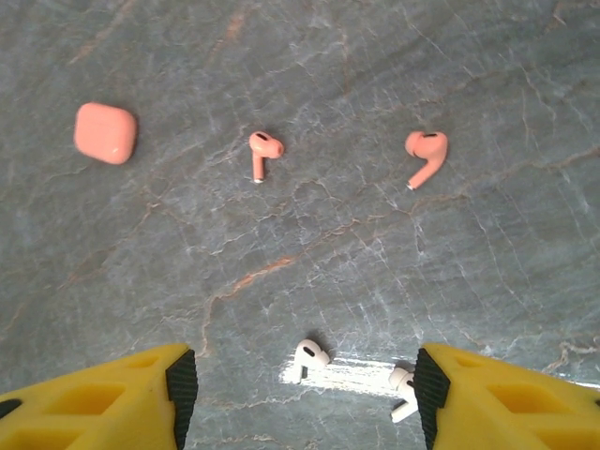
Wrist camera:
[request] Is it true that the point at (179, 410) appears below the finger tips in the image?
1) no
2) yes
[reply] 2
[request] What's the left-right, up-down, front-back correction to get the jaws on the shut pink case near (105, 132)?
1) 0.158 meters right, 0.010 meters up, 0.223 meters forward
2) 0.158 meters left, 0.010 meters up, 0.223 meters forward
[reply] 2
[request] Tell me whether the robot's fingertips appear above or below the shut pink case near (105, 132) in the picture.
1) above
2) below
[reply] 2
